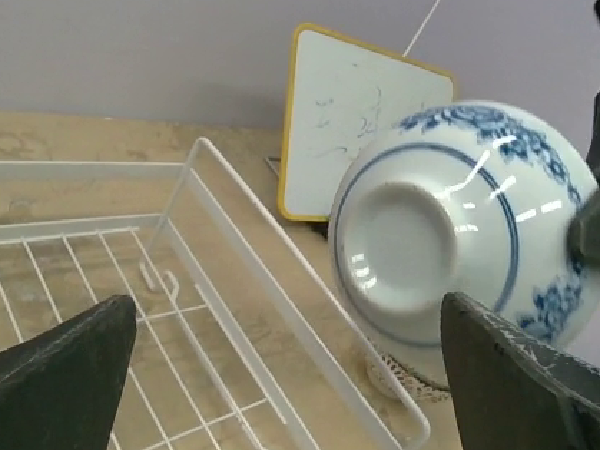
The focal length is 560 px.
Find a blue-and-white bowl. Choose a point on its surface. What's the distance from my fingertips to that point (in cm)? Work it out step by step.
Where the fingertips would meet: pixel (287, 306), depth ≈ 14.8 cm
Blue-and-white bowl: pixel (461, 199), depth ≈ 18.9 cm
Ahead = object depth − fingertip depth = 18.9 − 14.8 = 4.1 cm
Right of the fingertips ≈ 5.7 cm
Down from the fingertips ≈ -2.9 cm
Distance = √(ahead² + right² + down²) = √(4.1² + 5.7² + (-2.9)²) = 7.6 cm
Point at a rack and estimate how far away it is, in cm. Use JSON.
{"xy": [251, 440], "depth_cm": 39.5}
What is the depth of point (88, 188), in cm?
51.9
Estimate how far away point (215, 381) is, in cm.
41.9
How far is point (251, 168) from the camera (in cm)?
70.0
